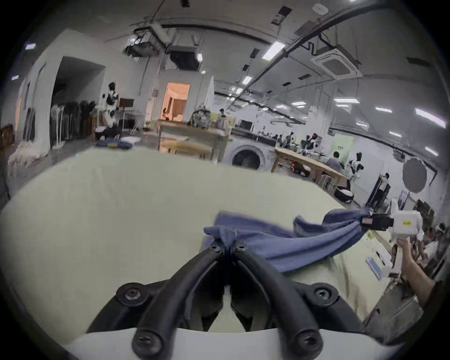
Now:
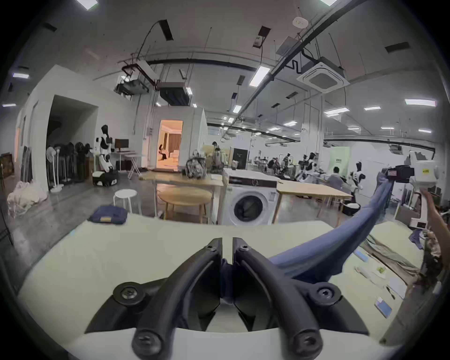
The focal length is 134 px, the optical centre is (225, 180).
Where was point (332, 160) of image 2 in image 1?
[334, 146]
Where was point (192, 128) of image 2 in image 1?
[198, 94]
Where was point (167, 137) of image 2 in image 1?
[171, 102]
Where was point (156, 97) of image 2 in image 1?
[165, 60]
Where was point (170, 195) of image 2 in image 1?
[172, 145]
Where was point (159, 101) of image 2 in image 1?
[168, 64]
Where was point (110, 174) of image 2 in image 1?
[113, 130]
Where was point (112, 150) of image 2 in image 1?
[117, 108]
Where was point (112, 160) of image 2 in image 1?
[116, 118]
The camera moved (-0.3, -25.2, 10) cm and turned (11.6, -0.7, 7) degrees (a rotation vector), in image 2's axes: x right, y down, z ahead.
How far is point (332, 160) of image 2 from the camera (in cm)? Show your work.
Same point in image 1: (334, 146)
Lens distortion: too large to triangulate
Estimated depth ≈ 421.8 cm
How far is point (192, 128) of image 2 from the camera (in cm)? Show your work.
Same point in image 1: (198, 94)
Lens distortion: too large to triangulate
Estimated depth ≈ 586.0 cm
